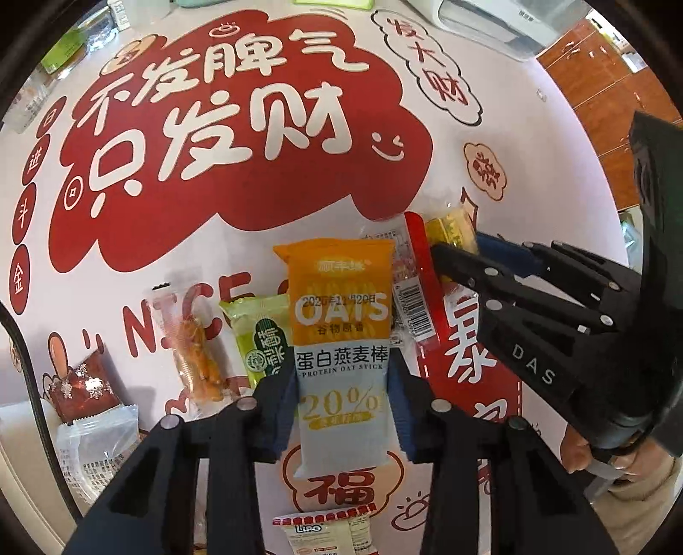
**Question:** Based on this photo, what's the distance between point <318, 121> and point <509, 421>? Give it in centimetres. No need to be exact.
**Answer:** 20

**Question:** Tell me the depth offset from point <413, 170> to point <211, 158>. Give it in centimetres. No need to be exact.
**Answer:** -3

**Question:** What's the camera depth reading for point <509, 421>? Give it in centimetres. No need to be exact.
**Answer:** 6

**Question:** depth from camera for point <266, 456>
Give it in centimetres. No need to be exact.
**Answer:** 7

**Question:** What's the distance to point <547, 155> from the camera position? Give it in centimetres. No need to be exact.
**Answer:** 21

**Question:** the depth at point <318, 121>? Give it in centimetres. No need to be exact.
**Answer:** 16

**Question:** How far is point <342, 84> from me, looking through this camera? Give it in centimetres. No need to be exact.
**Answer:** 16

